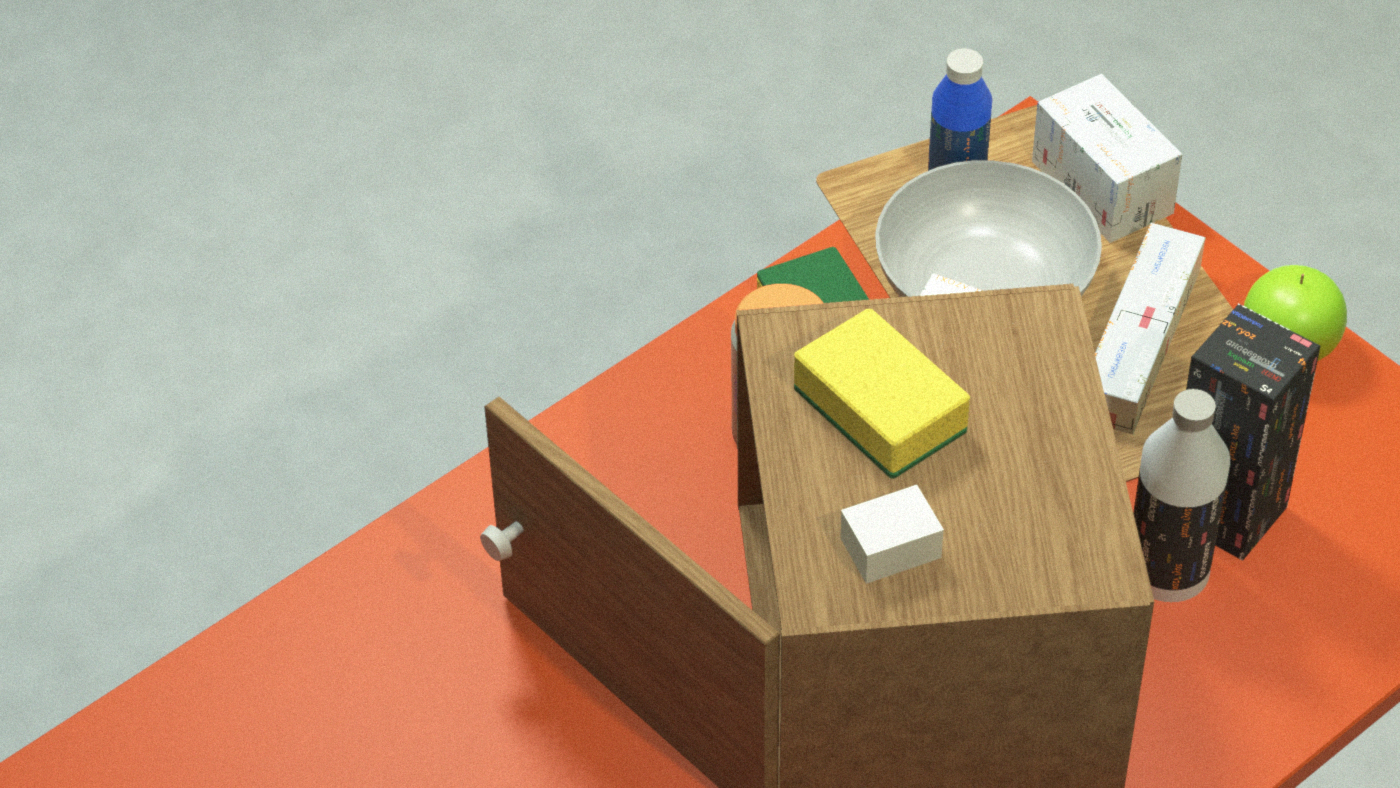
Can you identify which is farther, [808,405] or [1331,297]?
[1331,297]

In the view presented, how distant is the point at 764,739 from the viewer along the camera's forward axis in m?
2.176

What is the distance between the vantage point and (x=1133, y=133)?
8.624ft

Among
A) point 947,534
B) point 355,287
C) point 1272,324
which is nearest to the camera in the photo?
point 947,534

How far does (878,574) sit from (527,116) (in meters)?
2.076

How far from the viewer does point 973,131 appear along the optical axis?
261.8cm

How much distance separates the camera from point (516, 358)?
3.828 metres

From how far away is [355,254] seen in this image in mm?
3948

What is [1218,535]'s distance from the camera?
2420 mm

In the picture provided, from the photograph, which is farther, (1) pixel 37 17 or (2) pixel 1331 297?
(1) pixel 37 17

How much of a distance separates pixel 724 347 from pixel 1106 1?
5.969 feet

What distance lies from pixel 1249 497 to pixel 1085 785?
267 millimetres

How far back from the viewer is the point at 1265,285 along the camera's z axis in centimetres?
251.7

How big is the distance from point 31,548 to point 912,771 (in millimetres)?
1694

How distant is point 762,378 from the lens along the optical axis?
88.47 inches

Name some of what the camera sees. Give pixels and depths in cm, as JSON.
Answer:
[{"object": "bottle", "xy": [1181, 498], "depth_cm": 230.2}]

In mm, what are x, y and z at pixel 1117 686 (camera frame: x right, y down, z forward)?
(292, 205, 2177)

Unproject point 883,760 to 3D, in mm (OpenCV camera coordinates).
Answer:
(131, 261, 2219)
